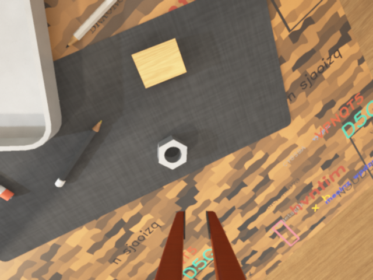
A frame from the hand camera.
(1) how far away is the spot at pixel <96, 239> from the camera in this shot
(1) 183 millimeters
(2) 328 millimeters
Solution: (2)
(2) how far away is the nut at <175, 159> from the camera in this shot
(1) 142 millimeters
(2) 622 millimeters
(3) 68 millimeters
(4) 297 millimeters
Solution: (4)
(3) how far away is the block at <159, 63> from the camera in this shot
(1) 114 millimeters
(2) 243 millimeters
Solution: (2)
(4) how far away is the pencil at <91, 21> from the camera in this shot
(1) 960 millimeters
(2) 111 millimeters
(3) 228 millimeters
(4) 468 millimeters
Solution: (3)
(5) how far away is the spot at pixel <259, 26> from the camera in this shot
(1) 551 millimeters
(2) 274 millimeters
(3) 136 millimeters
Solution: (2)
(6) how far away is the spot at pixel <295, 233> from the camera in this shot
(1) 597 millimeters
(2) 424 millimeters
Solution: (2)
